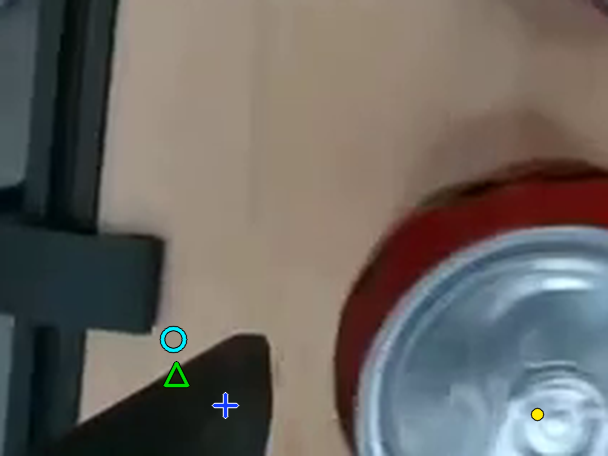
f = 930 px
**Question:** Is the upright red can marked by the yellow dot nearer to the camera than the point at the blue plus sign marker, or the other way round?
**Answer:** point at the blue plus sign marker

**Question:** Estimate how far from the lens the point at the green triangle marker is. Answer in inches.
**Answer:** 3.8

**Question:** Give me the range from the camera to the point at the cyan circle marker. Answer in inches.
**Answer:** 10.2

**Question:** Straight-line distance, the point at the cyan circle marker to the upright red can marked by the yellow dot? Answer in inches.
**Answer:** 6.0

